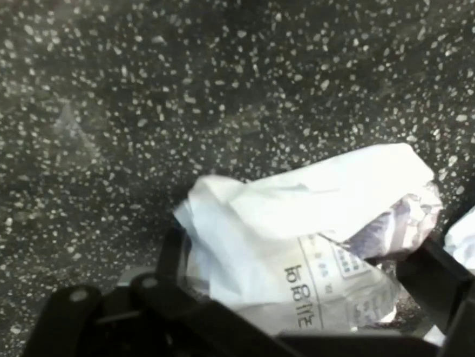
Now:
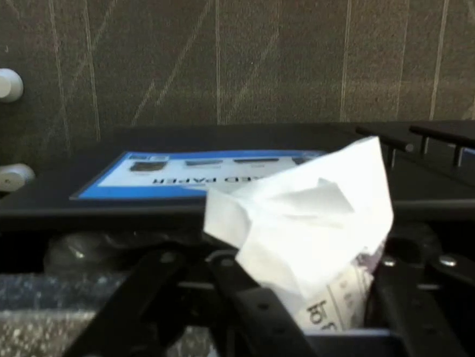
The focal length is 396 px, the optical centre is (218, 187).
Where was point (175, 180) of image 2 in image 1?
out of view
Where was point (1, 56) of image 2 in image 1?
out of view
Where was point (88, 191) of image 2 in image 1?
out of view
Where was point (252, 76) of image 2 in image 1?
out of view
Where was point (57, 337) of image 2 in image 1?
on the gripper
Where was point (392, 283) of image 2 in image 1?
on the gripper
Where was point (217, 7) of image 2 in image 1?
out of view
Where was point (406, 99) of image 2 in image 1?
out of view
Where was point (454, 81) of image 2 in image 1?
out of view
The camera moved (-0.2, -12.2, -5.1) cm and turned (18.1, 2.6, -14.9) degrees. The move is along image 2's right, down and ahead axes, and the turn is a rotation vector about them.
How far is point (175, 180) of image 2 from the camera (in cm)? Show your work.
Same point in image 1: out of view, so can't triangulate
Estimated depth ≈ 42.2 cm
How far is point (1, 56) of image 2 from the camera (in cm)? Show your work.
Same point in image 1: out of view, so can't triangulate
Estimated depth ≈ 94.2 cm
